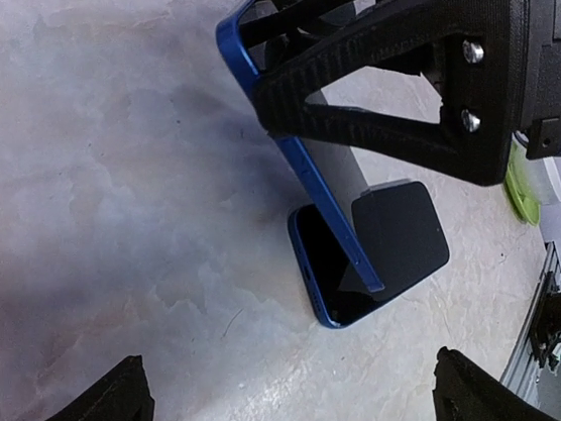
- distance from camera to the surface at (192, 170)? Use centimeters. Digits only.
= 16.8
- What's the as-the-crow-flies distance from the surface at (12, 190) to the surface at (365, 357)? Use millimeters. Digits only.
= 203
